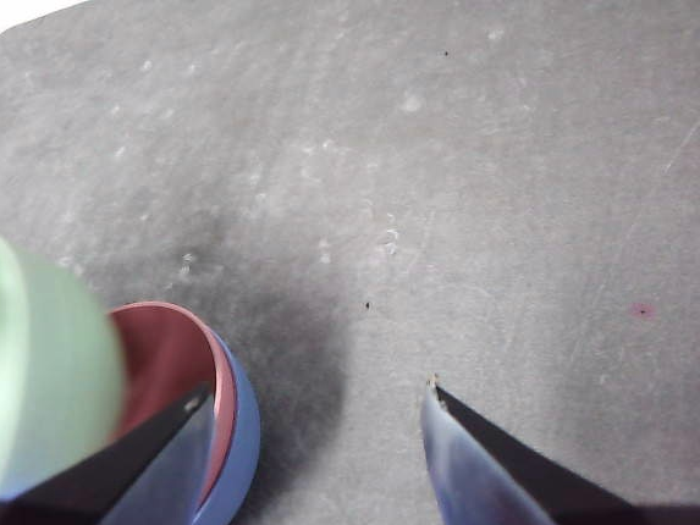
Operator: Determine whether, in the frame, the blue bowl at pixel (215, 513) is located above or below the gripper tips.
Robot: Below
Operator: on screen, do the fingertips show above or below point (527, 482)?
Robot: Above
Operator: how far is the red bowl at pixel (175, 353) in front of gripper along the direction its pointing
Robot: Around 20.6 centimetres
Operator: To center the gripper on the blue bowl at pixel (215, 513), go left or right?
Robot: Left
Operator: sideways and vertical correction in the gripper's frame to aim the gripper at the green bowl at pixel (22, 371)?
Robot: Left by 12.3 centimetres / down by 4.2 centimetres
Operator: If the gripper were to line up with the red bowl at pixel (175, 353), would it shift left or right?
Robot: Left
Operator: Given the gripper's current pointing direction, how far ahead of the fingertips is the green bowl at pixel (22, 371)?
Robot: Around 9.8 centimetres
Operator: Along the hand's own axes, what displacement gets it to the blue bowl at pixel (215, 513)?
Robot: Left by 5.2 centimetres / down by 12.8 centimetres / forward by 11.0 centimetres
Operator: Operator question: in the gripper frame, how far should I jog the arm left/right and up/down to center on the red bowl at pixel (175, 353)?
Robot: Left by 9.1 centimetres / down by 9.0 centimetres
